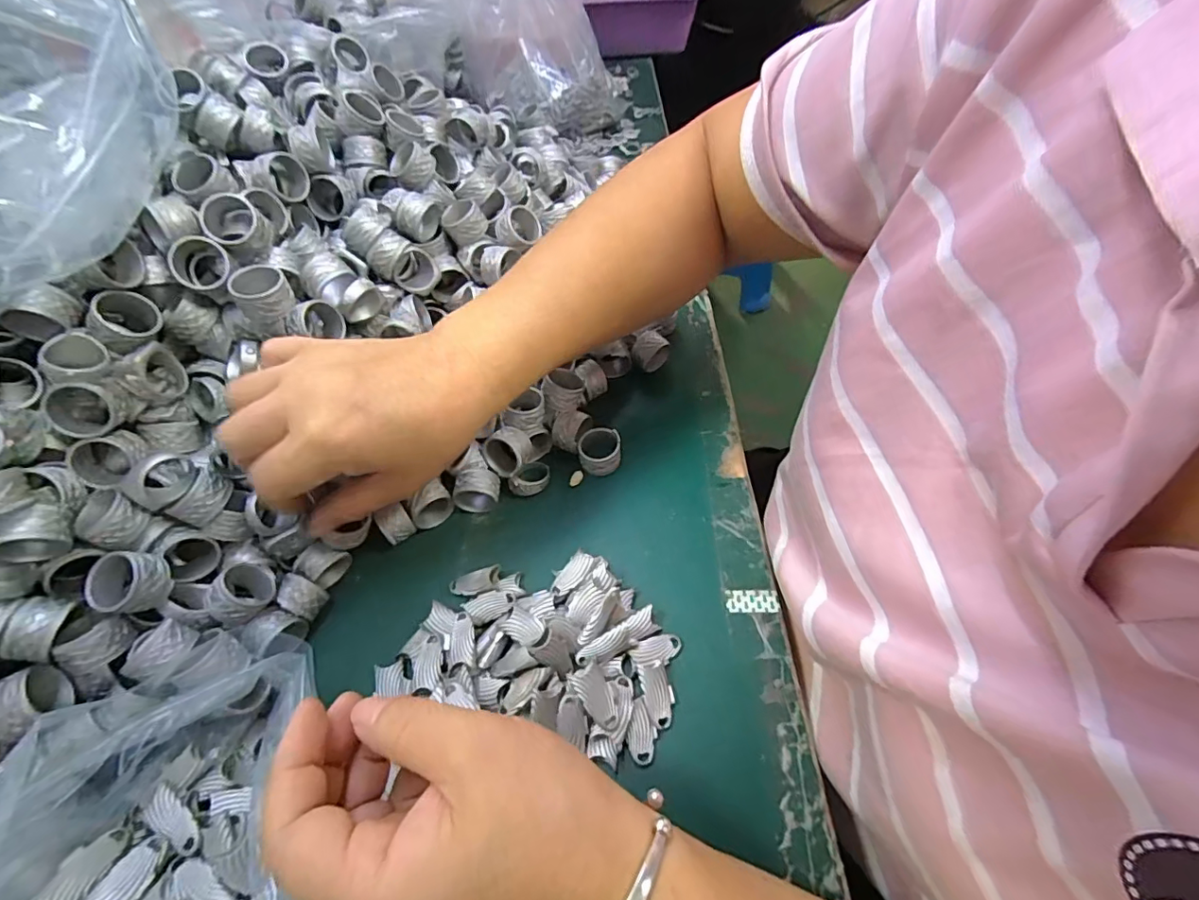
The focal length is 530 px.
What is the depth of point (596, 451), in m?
0.339
